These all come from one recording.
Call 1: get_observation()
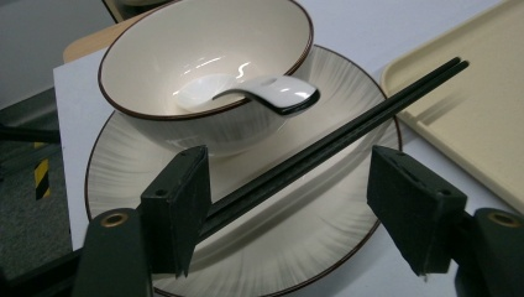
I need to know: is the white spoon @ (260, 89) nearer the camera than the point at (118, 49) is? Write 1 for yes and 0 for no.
1
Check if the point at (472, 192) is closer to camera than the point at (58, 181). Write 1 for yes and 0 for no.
1
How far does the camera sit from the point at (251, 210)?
15.5 cm
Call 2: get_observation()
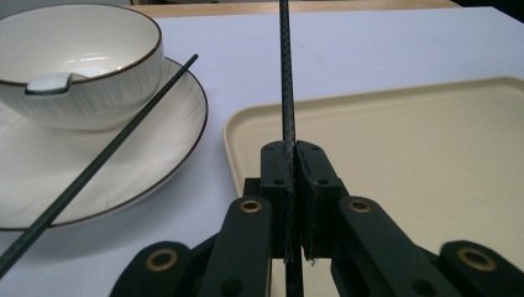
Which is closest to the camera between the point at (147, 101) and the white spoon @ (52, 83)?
the white spoon @ (52, 83)
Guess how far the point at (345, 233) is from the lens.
6.7 cm
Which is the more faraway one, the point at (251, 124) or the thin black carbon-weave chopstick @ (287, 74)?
the point at (251, 124)
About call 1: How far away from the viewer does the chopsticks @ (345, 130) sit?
13.6 cm
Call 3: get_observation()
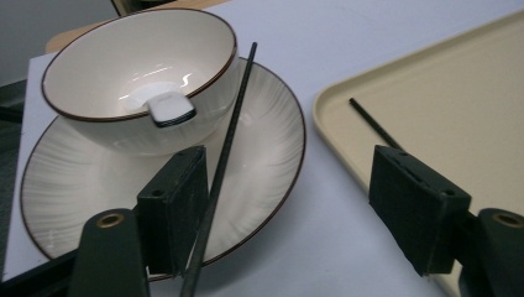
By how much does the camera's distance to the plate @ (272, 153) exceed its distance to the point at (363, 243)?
3.1 cm
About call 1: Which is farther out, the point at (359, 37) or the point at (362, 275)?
the point at (359, 37)
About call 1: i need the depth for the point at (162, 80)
17.1 cm
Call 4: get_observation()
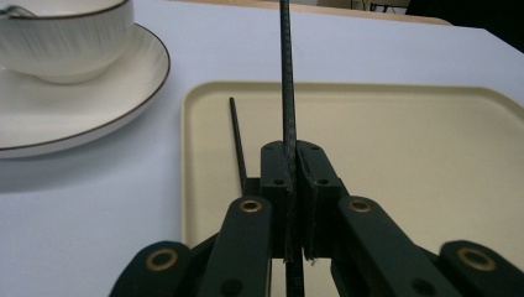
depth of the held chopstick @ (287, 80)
10.9 cm
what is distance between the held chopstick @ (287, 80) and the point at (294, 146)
2.9 cm
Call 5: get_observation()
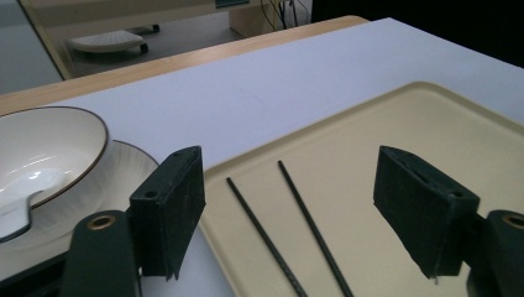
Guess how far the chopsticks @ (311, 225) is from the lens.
22.6 cm
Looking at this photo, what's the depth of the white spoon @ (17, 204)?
14.3 cm
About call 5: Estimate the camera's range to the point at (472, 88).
39.8 cm
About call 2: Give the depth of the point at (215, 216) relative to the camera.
18.5 cm
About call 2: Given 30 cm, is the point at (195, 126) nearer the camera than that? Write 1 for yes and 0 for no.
1
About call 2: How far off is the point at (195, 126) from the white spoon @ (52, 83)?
9.7 cm
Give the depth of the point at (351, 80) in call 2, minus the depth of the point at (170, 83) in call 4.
5.5 cm
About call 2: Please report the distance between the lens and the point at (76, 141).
20.8 cm
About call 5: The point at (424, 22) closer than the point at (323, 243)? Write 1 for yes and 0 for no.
0
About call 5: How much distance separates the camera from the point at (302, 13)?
182.8 cm
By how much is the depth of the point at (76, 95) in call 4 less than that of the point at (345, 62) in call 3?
4.5 cm
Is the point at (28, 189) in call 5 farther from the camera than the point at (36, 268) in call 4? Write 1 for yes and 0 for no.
1
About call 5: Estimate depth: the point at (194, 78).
39.6 cm
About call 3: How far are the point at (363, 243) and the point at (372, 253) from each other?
0.7 cm
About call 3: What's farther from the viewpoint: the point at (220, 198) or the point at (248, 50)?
the point at (248, 50)
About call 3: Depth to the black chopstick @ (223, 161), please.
18.8 cm
